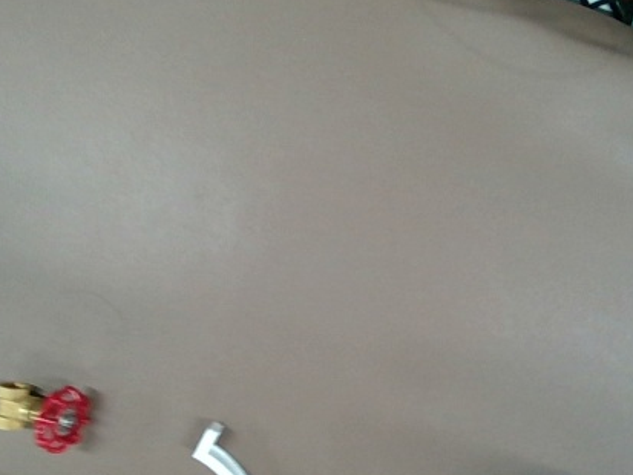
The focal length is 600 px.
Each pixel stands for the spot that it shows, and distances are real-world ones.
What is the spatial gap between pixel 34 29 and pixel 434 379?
1.408 feet

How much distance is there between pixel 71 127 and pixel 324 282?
241 millimetres

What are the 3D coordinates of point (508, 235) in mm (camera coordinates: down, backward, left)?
(-1, -471, -152)

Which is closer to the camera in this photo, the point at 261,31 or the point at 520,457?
the point at 520,457

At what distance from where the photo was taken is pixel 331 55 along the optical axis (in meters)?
0.49

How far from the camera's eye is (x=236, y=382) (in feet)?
1.55

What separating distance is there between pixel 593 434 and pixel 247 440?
27.8cm

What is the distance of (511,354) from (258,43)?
320mm

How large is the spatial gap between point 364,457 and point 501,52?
340mm

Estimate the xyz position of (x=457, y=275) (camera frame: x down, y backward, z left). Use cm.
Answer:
(3.0, -47.1, -11.2)

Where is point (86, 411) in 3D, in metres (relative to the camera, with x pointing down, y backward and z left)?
(0.140, -0.469, 0.186)

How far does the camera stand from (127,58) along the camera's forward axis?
0.49 metres

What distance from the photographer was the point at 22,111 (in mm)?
495

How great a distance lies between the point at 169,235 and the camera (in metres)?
0.48

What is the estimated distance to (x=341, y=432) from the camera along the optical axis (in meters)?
0.47

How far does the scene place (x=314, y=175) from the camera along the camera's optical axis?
0.48 meters

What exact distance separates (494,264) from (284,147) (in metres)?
0.19

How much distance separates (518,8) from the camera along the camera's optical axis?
483 millimetres

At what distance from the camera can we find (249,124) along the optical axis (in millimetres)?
486
